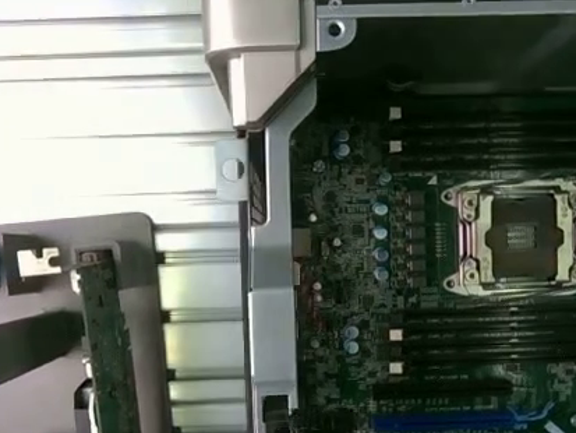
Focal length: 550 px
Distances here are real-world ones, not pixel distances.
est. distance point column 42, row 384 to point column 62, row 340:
35 mm.
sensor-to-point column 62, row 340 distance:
354 mm.
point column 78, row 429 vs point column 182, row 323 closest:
Point column 78, row 429.
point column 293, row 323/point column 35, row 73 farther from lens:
Point column 35, row 73.
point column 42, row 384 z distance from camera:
358 mm.
